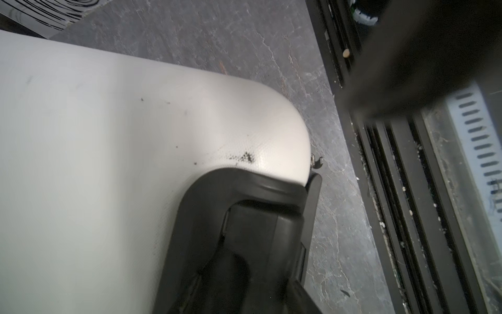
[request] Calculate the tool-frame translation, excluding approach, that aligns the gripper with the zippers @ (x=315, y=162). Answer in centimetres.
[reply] You'd move 10.3 cm to the right and 4.1 cm down.
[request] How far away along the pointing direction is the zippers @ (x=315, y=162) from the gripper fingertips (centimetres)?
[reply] 17.9 cm forward.
